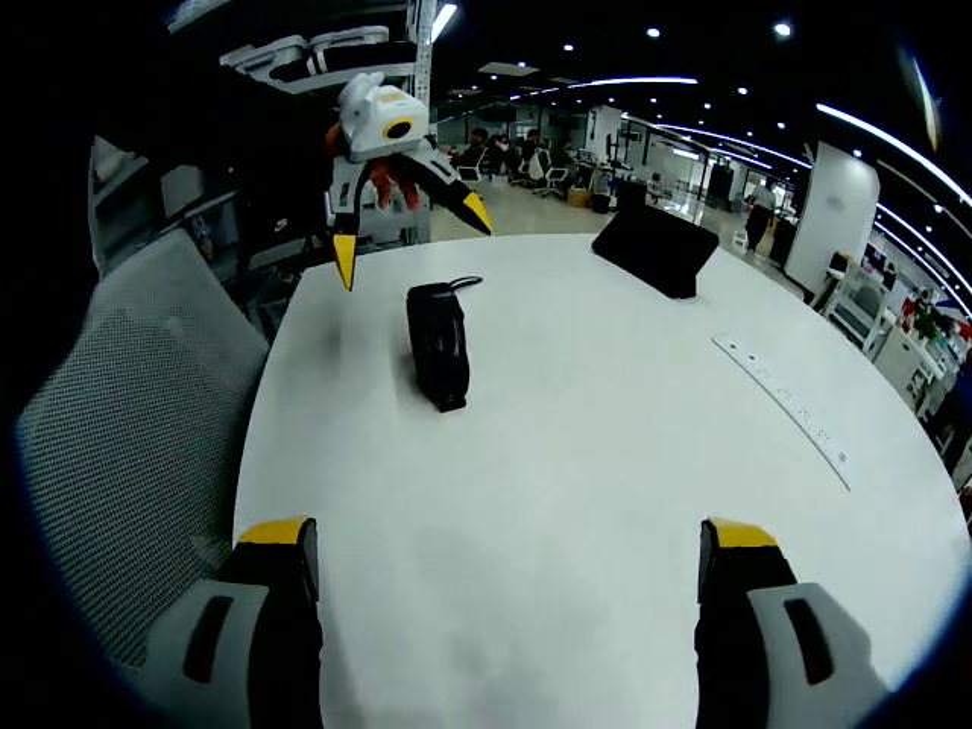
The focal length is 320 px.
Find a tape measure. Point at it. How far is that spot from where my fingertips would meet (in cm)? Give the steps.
Where the fingertips would meet: pixel (507, 520), depth ≈ 12.5 cm
Tape measure: pixel (438, 342), depth ≈ 25.5 cm
Ahead = object depth − fingertip depth = 25.5 − 12.5 = 13.0 cm
Right of the fingertips ≈ -5.2 cm
Down from the fingertips ≈ -8.6 cm
Total distance = √(ahead² + right² + down²) = √(13.0² + (-5.2)² + (-8.6)²) = 16.4 cm
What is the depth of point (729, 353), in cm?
36.5
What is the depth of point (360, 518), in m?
0.196
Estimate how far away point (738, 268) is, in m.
0.689
